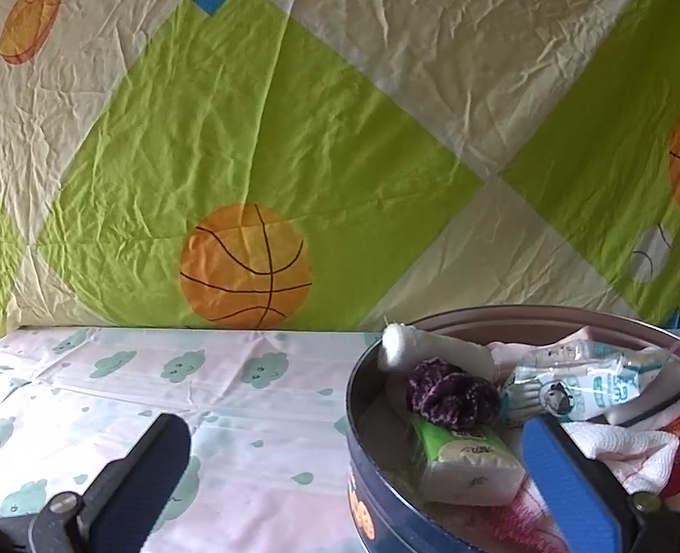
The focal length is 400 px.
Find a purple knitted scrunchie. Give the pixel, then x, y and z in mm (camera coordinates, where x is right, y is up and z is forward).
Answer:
(451, 392), at (57, -60, 195)

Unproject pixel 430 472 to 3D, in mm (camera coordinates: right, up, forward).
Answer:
(41, -89, 163)

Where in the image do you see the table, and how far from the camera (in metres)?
[209,516], 0.197 metres

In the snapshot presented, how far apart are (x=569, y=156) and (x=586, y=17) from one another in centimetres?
15.5

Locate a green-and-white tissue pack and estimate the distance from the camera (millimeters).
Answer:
(463, 460), 163 millimeters

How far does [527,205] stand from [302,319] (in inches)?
10.57

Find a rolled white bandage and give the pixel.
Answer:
(419, 346)

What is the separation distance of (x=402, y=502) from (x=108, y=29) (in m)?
0.507

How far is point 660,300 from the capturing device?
1.212 feet

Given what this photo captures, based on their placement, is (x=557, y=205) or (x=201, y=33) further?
(x=557, y=205)

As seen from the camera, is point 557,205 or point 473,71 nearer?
point 473,71

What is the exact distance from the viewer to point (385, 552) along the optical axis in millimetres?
148

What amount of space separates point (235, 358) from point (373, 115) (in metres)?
0.274

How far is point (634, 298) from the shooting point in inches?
14.78

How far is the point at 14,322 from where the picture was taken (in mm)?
488

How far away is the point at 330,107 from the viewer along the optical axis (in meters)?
0.343

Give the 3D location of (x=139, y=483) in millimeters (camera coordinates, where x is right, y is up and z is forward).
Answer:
(-47, -47, 75)

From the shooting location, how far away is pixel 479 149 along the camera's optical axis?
344 millimetres

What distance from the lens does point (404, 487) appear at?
18.7cm

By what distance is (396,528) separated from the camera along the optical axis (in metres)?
0.136
